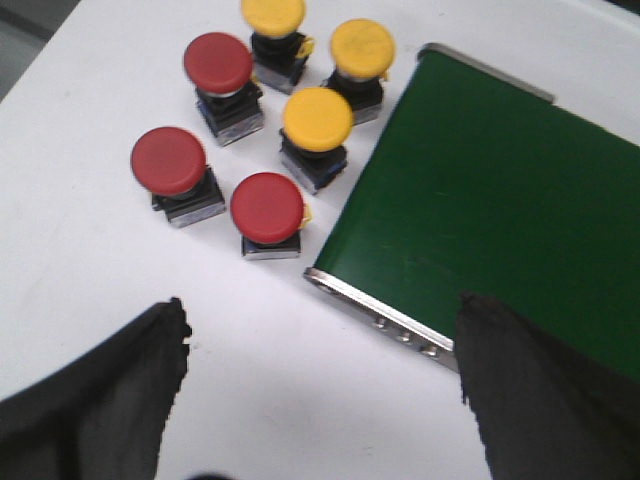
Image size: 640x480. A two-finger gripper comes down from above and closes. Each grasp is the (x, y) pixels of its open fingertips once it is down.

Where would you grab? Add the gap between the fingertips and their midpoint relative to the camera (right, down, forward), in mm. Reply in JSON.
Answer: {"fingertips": [[215, 227], [322, 213]], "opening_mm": 61, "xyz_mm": [-29, 2, 277]}

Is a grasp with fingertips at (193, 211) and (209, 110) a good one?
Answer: No

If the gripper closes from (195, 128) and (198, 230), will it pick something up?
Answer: Yes

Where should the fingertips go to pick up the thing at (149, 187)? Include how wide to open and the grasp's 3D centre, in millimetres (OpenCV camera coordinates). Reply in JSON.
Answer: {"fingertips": [[130, 205], [226, 153]], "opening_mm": 61, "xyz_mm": [-81, -22, 281]}

